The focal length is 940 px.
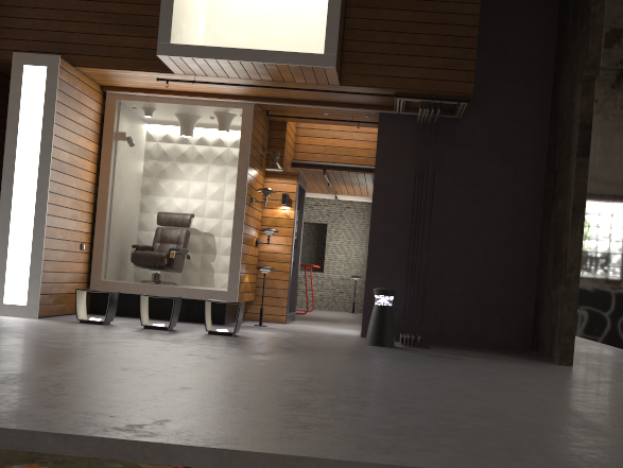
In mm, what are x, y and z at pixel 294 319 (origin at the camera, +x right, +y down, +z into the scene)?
(-279, 1421, 15487)

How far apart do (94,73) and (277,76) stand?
2.44m

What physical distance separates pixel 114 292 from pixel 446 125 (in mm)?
4903

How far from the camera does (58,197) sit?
11.4 metres

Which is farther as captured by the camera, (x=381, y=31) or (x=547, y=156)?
(x=547, y=156)

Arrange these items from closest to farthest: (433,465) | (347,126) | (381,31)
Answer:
(433,465), (381,31), (347,126)

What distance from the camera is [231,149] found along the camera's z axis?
14376mm

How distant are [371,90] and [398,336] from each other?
10.9 feet

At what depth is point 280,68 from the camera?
10.7 meters

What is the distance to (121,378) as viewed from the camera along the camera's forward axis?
607cm

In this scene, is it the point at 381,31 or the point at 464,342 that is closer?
the point at 381,31

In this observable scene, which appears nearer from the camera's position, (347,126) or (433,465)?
(433,465)

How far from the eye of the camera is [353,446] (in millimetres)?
4273

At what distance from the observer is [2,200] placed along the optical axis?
435 inches

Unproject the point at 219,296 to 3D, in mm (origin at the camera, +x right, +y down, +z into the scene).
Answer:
(-1234, 840, 12576)

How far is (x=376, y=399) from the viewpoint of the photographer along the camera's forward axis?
19.8ft

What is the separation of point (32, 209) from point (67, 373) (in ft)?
17.5

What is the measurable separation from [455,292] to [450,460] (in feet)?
27.8

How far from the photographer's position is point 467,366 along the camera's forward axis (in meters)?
9.19

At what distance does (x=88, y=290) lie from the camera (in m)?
10.9

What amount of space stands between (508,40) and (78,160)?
586cm

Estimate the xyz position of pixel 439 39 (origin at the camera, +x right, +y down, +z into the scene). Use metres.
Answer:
(1.53, -2.31, 11.26)

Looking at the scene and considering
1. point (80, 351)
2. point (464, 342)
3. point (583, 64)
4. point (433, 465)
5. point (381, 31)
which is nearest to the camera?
point (433, 465)
